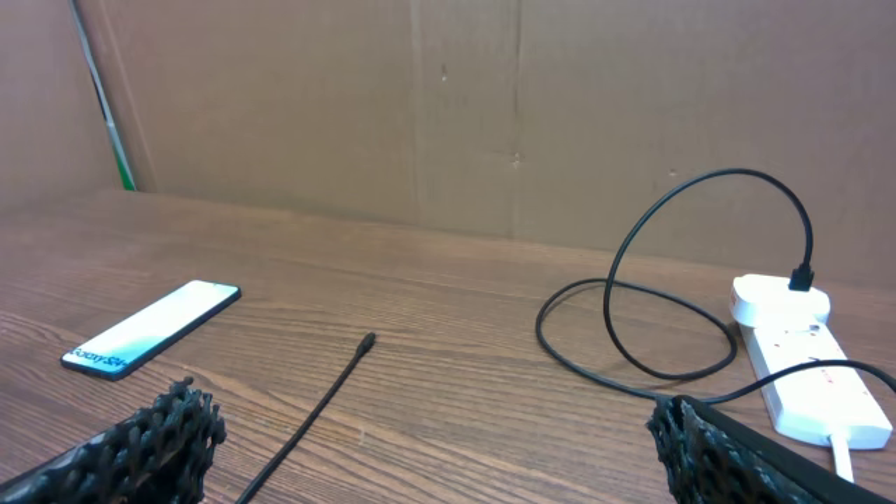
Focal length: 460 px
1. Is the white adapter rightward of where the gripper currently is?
yes
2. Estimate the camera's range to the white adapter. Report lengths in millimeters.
Around 309 millimeters.
